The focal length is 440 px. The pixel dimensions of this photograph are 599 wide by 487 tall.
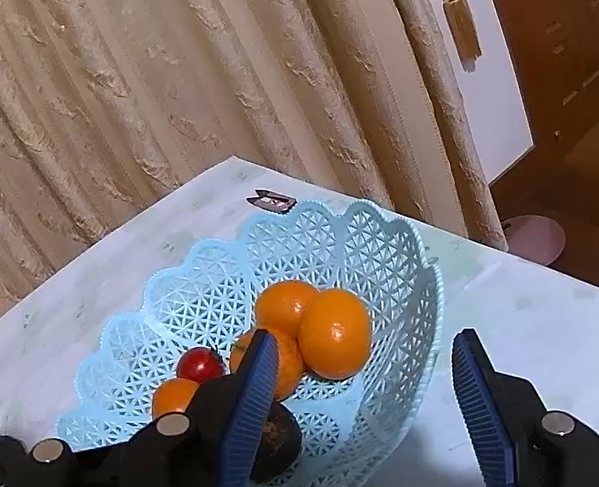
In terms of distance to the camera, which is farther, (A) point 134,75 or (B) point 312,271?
(A) point 134,75

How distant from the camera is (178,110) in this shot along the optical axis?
83.4cm

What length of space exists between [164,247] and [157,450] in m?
0.432

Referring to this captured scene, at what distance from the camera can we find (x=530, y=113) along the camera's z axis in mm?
1340

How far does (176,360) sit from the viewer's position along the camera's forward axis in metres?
0.268

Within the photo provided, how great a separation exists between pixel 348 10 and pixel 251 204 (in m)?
0.565

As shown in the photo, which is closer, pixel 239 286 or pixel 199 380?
pixel 199 380

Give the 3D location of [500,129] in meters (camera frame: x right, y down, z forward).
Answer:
(0.647, -0.374, 1.287)

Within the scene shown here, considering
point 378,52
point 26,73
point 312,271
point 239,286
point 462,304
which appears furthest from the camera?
point 378,52

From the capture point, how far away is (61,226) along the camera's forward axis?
80.0 centimetres

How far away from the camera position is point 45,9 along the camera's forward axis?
0.615 metres

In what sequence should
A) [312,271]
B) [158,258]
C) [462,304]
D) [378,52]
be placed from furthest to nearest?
[378,52] → [158,258] → [312,271] → [462,304]

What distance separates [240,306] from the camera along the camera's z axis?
0.285m

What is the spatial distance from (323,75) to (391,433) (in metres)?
0.823

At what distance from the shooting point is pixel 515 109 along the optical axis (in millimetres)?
1300

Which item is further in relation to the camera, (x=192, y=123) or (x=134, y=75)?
(x=192, y=123)

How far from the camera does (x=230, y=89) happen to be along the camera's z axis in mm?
815

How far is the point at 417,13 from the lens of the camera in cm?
82.8

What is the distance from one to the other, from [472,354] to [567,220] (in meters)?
1.421

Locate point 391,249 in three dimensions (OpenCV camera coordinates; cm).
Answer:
(4.5, 0.3, 21.3)

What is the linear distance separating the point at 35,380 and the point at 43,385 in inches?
1.14

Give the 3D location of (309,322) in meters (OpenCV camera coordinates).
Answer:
(0.005, 0.038, 0.208)

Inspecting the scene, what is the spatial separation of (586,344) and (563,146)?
1.662 m
